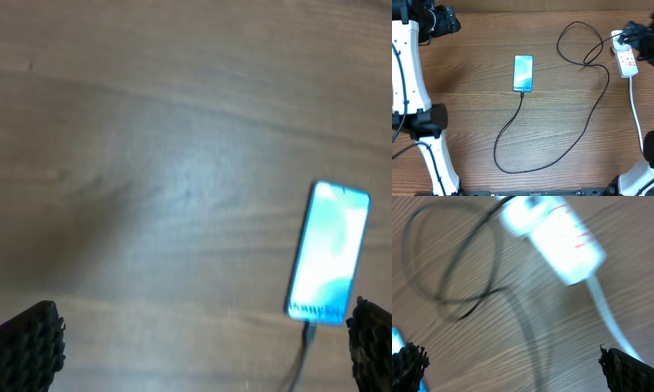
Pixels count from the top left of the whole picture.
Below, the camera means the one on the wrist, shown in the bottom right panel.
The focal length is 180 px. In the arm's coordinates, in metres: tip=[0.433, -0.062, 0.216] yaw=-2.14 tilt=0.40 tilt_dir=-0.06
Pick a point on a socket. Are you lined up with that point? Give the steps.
Socket: pixel (558, 236)
Spot straight below the gripper: (544, 299)
Gap right in the image: about 0.020 m
Gap up in the image: about 0.098 m
Image right, in the arm's axes = (cos(yaw), sin(yaw)) = (cos(-2.14), sin(-2.14)) = (-0.539, -0.842)
Image up, in the arm's axes = (-sin(yaw), cos(yaw)) = (0.842, -0.539)
Move = gap right * image right + gap up * image up = 0.020 * (-0.539, -0.842) + 0.098 * (0.842, -0.539) = (0.072, -0.070) m
Target = tip + move = (0.433, -0.062) + (0.072, -0.070) = (0.505, -0.132) m
Distance to move = sqrt(0.072^2 + (-0.070)^2) = 0.100 m
Lined up (within 0.02 m)? 0.100 >= 0.02, so no
